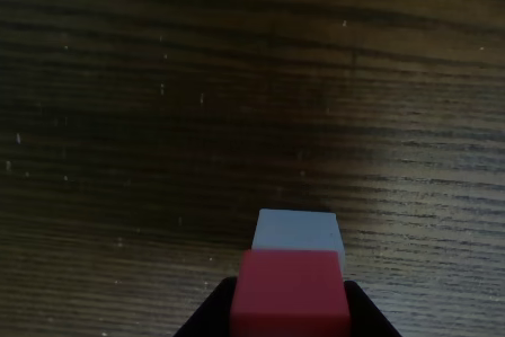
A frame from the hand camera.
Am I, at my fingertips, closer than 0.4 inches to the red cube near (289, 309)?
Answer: Nope
